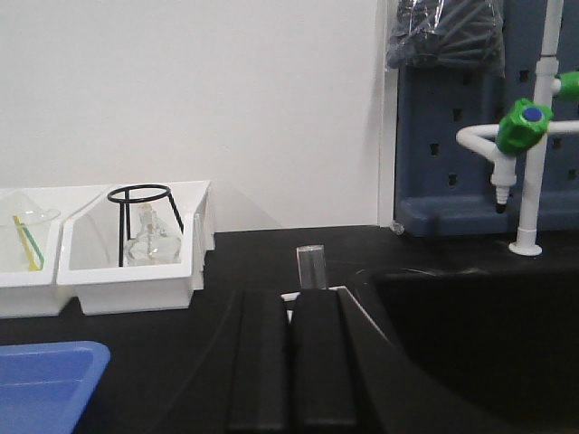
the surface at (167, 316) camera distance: 21.3 inches
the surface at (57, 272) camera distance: 20.8 inches
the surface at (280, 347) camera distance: 3.6 inches
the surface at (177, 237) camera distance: 25.1 inches
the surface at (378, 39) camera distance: 28.6 inches
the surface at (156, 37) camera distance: 28.1 inches
